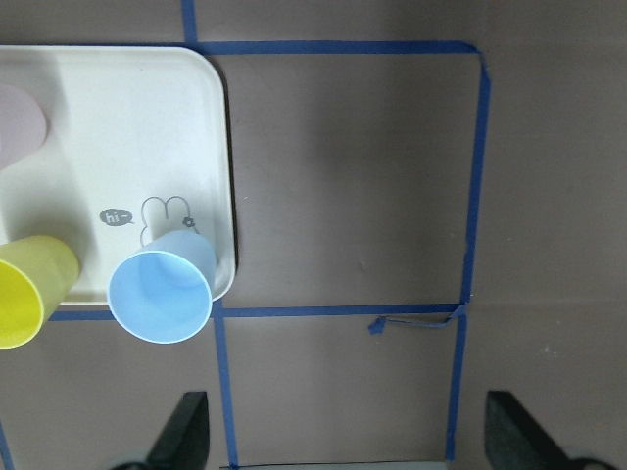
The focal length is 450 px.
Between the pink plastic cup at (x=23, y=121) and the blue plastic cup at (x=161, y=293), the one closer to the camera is the pink plastic cup.
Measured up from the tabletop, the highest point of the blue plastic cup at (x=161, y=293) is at 8.4 centimetres.
